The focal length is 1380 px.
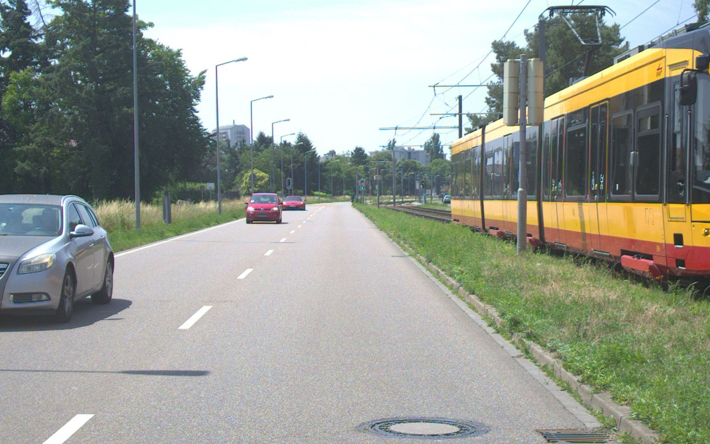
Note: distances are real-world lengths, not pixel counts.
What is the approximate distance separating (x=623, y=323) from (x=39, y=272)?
6.80 metres

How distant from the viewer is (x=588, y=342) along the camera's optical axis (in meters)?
12.4

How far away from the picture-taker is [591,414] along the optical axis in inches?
386

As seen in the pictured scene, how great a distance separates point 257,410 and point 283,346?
159 inches

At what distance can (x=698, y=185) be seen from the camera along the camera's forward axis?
56.4 feet

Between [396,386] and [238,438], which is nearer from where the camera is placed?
[238,438]

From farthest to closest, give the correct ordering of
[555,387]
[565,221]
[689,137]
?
1. [565,221]
2. [689,137]
3. [555,387]

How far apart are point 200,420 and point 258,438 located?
0.76m

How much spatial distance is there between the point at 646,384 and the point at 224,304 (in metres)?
10.3

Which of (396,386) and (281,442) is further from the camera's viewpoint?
(396,386)

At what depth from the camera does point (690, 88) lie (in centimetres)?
1669

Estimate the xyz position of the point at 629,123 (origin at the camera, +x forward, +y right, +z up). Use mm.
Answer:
(24060, 4787, 1699)

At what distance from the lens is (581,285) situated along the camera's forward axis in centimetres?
1792

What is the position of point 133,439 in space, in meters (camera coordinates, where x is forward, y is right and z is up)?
(8.66, -1.39, -1.36)

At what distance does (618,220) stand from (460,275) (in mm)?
3151

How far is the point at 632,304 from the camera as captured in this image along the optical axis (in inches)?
602

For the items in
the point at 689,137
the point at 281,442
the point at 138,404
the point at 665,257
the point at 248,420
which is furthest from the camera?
the point at 665,257

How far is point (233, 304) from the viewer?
749 inches

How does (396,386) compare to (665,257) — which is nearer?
(396,386)

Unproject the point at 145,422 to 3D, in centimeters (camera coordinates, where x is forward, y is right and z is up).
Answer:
(936, -142, -135)

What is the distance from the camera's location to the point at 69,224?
1818cm

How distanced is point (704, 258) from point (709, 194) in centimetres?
80

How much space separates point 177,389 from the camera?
10.9 meters
